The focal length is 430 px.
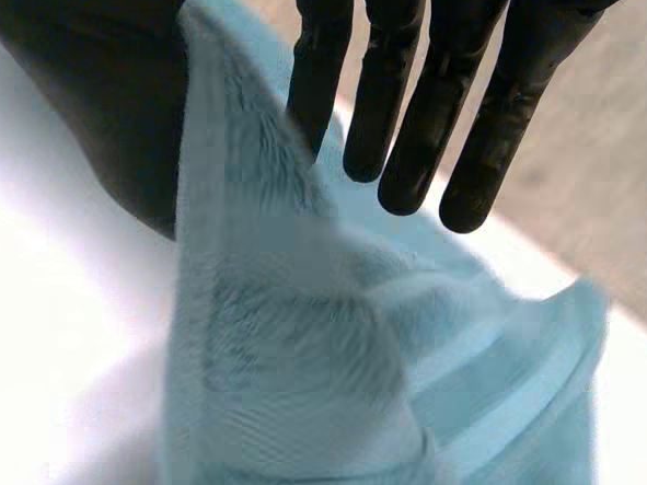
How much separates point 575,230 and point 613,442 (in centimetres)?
27.2

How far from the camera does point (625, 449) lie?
1.164 ft

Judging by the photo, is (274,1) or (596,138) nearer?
(596,138)

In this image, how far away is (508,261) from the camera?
503 millimetres

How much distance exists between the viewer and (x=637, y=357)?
18.23 inches

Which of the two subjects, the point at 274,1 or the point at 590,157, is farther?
the point at 274,1

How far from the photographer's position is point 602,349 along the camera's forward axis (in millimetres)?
441

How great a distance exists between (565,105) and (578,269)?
0.207 metres

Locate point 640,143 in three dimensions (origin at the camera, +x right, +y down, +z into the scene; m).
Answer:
(0.365, -0.113, 0.486)

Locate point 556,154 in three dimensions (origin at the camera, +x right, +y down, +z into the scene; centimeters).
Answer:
(29.3, -11.0, 53.4)

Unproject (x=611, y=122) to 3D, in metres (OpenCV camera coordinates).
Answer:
(0.338, -0.141, 0.496)

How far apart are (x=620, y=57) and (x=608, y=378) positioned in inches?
13.89

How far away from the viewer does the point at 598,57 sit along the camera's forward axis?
48.9cm

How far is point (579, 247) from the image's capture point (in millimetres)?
543

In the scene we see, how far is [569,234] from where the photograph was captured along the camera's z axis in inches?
21.49

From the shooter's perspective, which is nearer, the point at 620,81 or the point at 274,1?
the point at 620,81

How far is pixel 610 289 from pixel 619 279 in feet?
0.052

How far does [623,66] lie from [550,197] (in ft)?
0.547

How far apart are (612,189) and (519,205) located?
0.106 metres

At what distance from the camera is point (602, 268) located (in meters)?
0.534

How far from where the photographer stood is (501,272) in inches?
18.83
